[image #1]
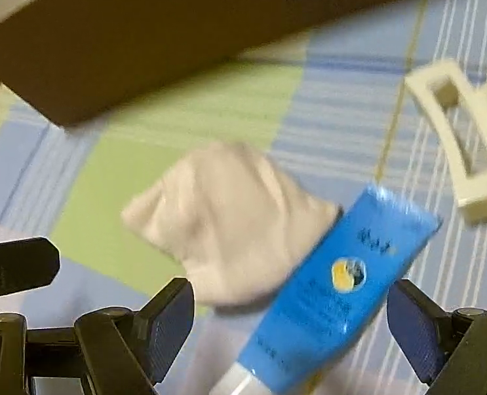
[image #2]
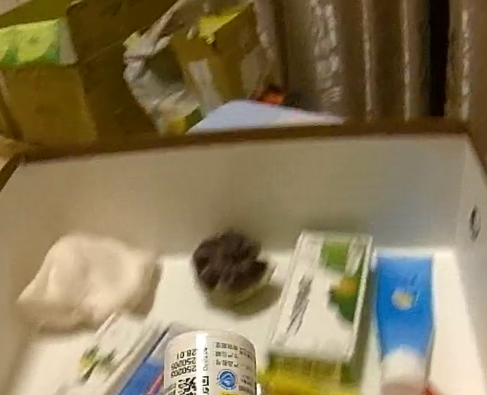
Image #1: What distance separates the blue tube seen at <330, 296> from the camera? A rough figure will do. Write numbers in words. Twenty-three centimetres.
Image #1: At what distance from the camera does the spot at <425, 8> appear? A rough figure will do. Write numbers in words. Twenty-nine centimetres.
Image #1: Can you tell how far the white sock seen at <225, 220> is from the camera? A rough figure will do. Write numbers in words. Twenty-four centimetres.
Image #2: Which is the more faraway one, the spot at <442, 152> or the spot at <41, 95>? The spot at <41, 95>.
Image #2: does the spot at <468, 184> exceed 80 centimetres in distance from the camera No.
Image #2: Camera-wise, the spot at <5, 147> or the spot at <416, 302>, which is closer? The spot at <416, 302>.
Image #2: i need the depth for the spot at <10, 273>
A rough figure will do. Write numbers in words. Thirty-nine centimetres.
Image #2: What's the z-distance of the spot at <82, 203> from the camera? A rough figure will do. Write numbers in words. Forty-three centimetres.
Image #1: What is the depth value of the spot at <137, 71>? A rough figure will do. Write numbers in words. Thirty-four centimetres.
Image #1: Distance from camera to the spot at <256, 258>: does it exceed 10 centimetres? Yes.
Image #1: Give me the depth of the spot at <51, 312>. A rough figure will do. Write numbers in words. Thirty-one centimetres.
